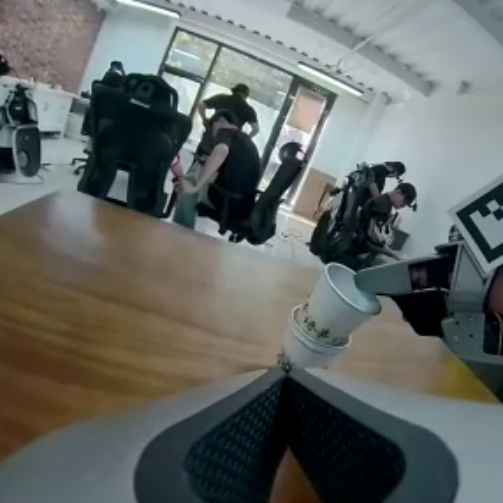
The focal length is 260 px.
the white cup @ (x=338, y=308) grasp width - 2.8 inches
